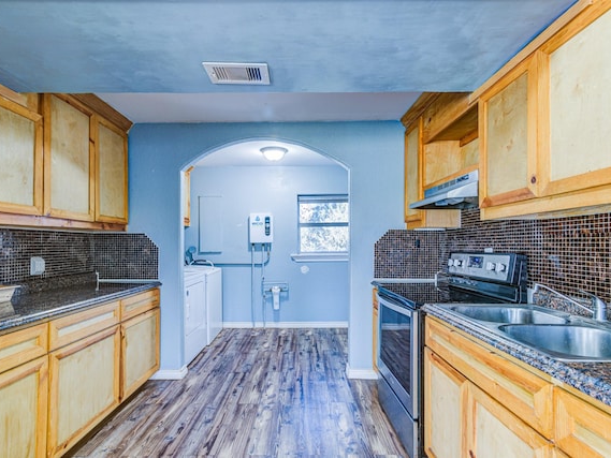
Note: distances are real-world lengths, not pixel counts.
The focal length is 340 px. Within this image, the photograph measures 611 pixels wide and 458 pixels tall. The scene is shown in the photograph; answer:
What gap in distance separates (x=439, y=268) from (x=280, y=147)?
199cm

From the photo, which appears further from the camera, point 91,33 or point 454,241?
point 454,241

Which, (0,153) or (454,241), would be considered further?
(454,241)

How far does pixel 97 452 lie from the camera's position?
1928 millimetres

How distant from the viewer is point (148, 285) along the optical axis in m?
2.71

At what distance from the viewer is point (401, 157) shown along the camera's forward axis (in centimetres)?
299

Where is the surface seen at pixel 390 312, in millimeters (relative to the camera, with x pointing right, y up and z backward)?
(577, -573, -2321)

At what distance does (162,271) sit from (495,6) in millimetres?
2825

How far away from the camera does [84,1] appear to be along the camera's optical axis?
1.14 meters

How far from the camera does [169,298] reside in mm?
2911

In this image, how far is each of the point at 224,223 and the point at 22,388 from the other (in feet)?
10.6

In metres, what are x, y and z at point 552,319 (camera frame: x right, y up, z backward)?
(1.13, -0.41, -1.58)

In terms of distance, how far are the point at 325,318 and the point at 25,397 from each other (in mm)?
3510

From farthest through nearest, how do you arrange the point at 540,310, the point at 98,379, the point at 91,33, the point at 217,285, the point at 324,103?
the point at 217,285 → the point at 324,103 → the point at 98,379 → the point at 540,310 → the point at 91,33

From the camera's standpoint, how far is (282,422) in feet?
7.48

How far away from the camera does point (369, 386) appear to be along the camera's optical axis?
111 inches

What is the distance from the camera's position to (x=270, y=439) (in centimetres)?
209

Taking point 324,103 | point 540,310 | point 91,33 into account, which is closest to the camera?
point 91,33

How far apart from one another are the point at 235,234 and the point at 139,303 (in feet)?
6.92

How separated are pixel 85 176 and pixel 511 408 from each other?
2.74m

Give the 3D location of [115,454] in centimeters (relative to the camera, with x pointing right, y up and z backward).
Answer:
(-110, -131, -191)

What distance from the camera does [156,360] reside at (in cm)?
286

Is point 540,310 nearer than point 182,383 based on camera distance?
Yes
